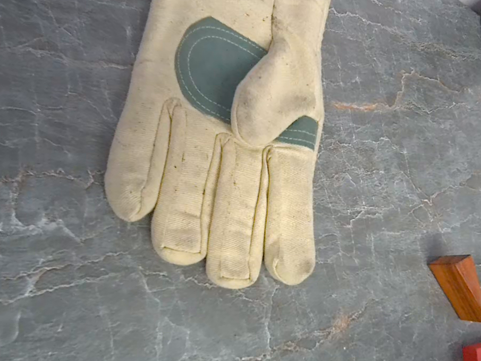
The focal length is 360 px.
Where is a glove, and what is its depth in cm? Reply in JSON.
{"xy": [213, 148], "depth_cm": 23.0}
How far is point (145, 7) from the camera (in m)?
0.23
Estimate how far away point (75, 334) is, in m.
0.18
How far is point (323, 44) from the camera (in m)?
0.31
